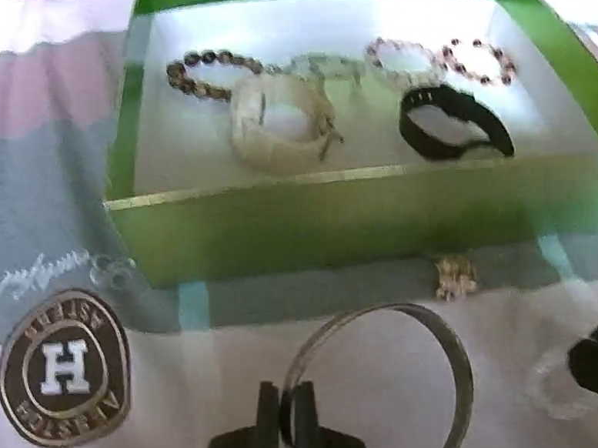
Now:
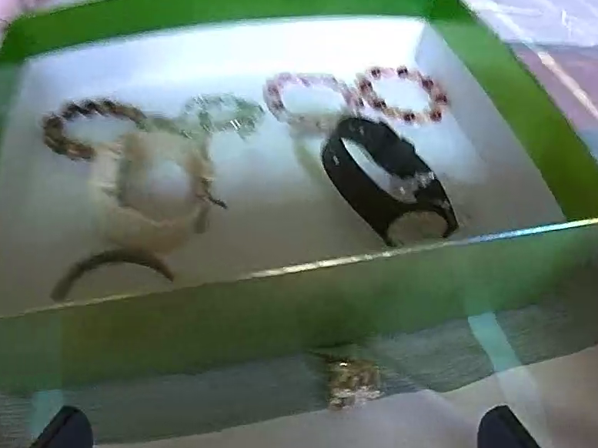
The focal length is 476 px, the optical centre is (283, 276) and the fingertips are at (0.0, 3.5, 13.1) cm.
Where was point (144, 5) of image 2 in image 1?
out of view
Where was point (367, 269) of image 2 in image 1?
[465, 178]
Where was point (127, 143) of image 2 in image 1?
[260, 81]
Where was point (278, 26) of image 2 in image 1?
out of view
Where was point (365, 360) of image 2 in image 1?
[463, 259]
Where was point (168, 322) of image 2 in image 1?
[310, 216]
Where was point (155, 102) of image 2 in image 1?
[265, 56]
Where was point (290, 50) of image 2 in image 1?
[382, 19]
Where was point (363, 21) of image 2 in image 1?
out of view
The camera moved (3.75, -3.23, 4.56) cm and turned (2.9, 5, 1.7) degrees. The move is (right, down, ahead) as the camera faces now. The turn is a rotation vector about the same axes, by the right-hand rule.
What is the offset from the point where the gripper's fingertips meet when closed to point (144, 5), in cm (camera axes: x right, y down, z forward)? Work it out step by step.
Same point in image 1: out of view, so can't triangulate
Estimated depth ~ 23.7 cm
Right of the camera ~ -8.1 cm
Down from the camera ~ -15.8 cm
Offset = (right, down, depth) - fingertips = (-8.1, -15.8, 23.7) - (0.0, 3.5, 13.1) = (-8.1, -19.3, 10.6) cm
Would the fingertips close on that exact spot? no
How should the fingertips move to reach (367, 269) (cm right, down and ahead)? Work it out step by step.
Same point in image 1: (465, 178)
Lens distortion: too large to triangulate
Estimated depth ~ 14.5 cm
Right of the camera = (x - centre x) * depth / focal length = (367 - 283) * 14.5 / 476 = 2.6 cm
Down from the camera = (y - centre y) * depth / focal length = (269 - 276) * 14.5 / 476 = -0.2 cm
Offset = (right, down, depth) - fingertips = (2.6, -0.2, 14.5) - (0.0, 3.5, 13.1) = (2.6, -3.7, 1.4) cm
Would the fingertips close on that exact spot? no
